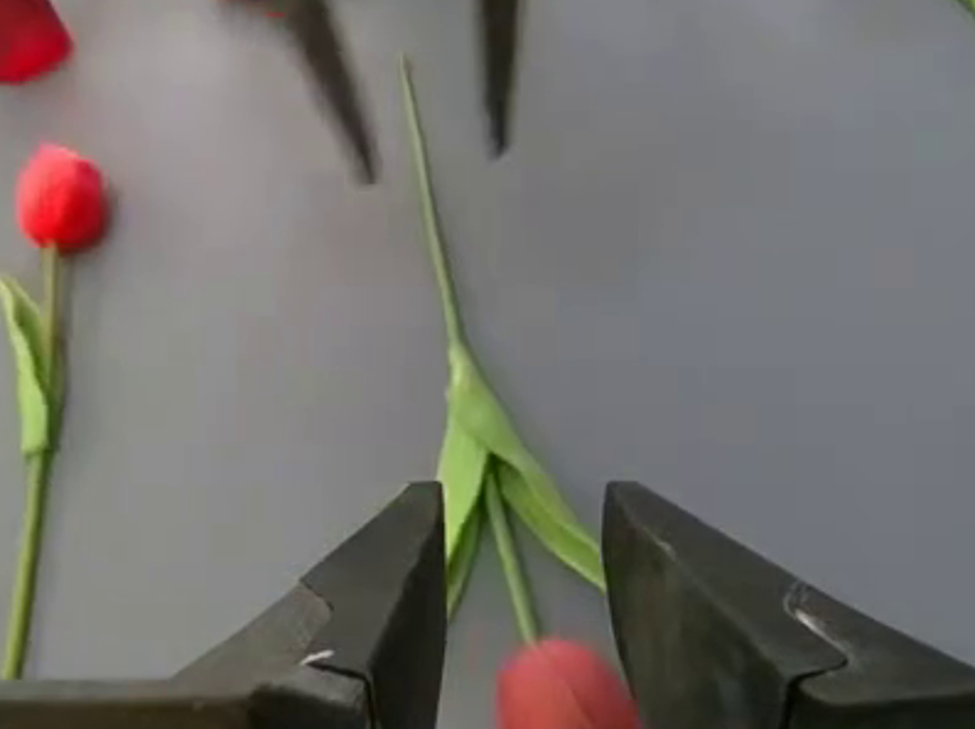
Destination is the tulip stem at (521, 600). Moving the thin green stem at (411, 109) there: closer to the camera or farther from the camera?
=> Closer
Which way does the tulip stem at (521, 600) have to go in the picture to reach the long leaf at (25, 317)? Up or down?
=> Up
As seen in the frame, should the tulip stem at (521, 600) be carried up or down to reach the thin green stem at (411, 109)?
=> Up
The tulip stem at (521, 600) is fixed in place; which horizontal direction should the long leaf be shifted to reach it?
=> Right
Using the thin green stem at (411, 109) as the anchor, say whether the long leaf is right or left of it in the image.
=> Left
Does 9 centimetres of forward motion undershoot the long leaf, in terms of where the gripper's fingertips end up? Return a boolean.
=> True
